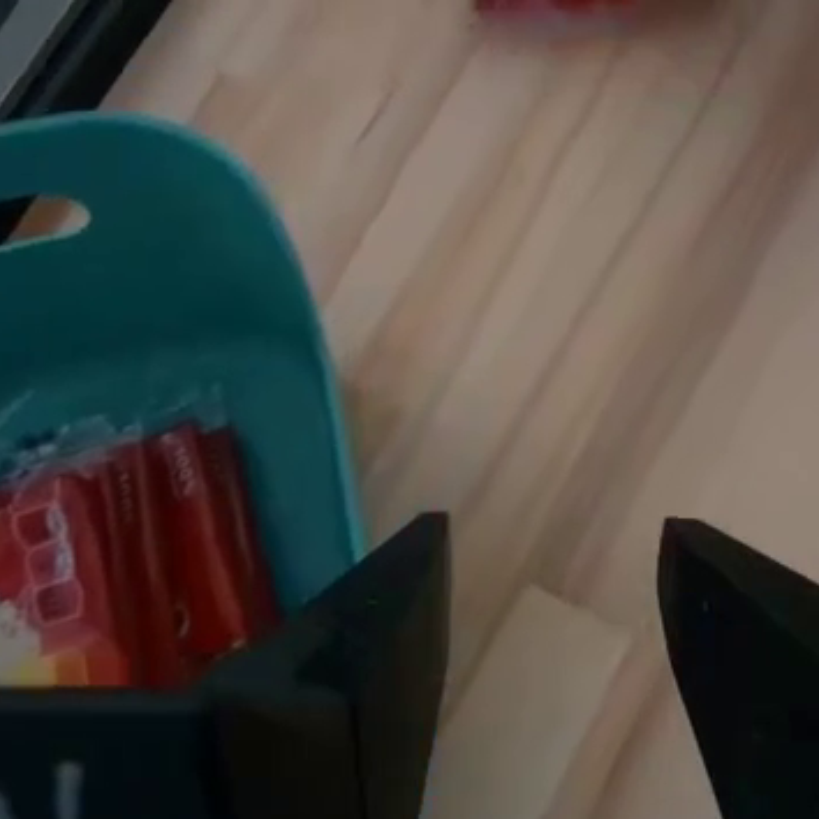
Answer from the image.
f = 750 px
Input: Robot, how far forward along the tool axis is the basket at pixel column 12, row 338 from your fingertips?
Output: Around 156 millimeters to go.
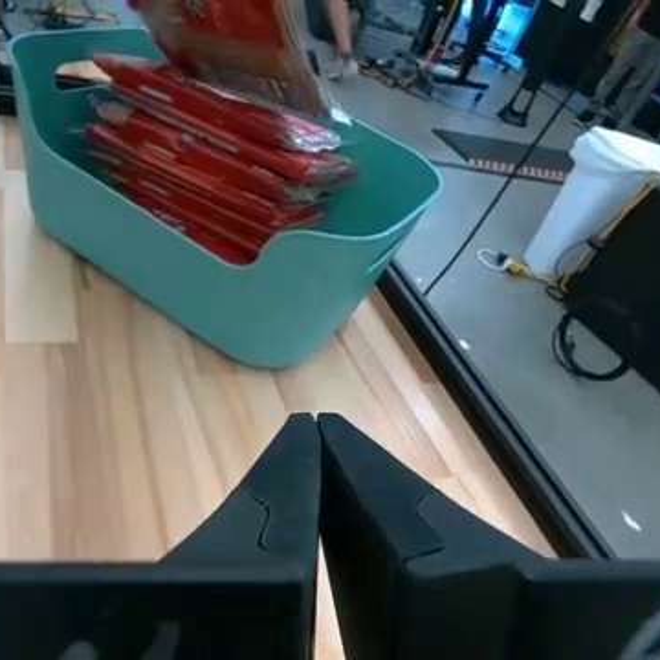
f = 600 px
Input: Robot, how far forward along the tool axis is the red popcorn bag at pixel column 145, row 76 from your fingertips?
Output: Around 336 millimeters to go.
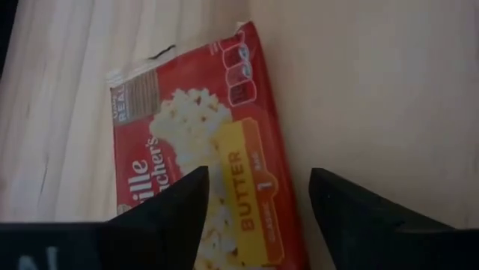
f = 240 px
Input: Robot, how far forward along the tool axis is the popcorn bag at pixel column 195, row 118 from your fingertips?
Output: Around 20 millimeters to go.
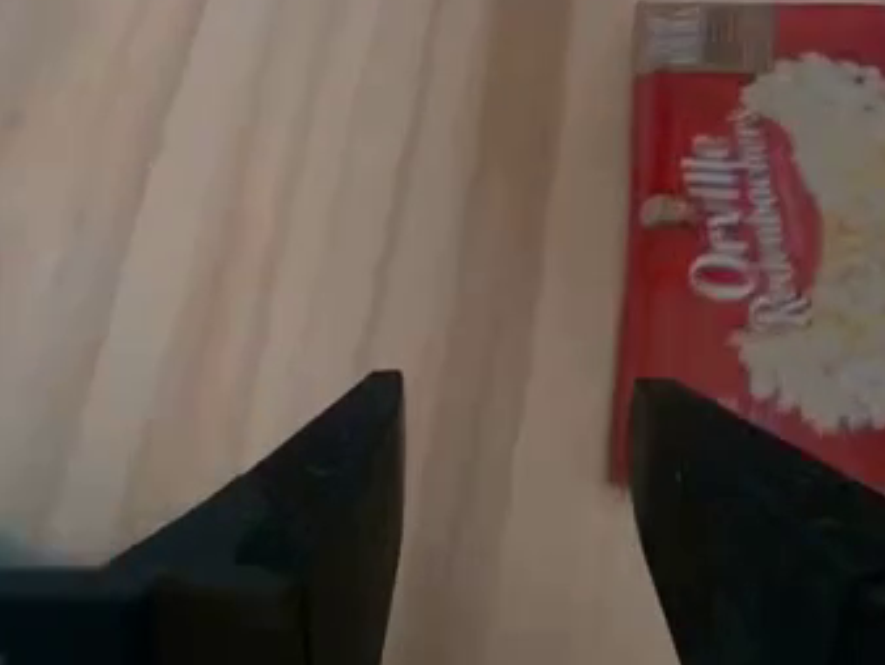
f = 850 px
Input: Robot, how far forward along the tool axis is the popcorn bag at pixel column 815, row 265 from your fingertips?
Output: Around 139 millimeters to go.
